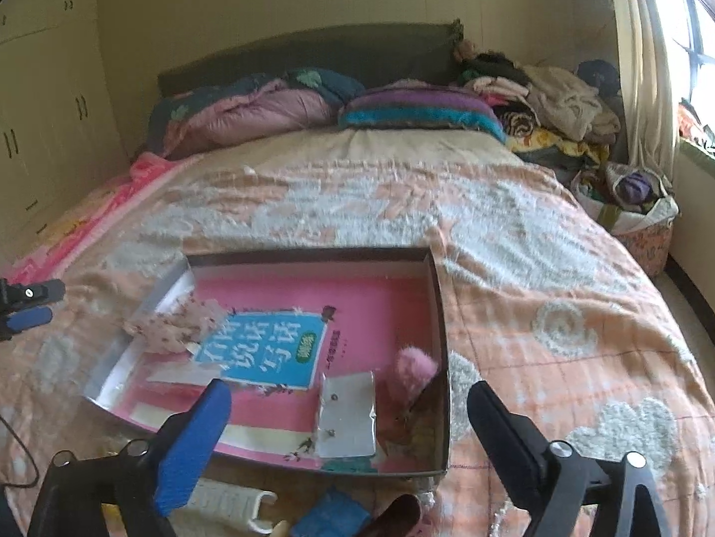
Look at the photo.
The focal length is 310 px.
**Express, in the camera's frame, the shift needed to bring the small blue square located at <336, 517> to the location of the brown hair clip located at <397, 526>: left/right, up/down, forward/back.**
Right: 3.4 centimeters, down: 0.3 centimeters, back: 0.6 centimeters.

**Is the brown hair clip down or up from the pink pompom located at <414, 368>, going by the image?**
Down.

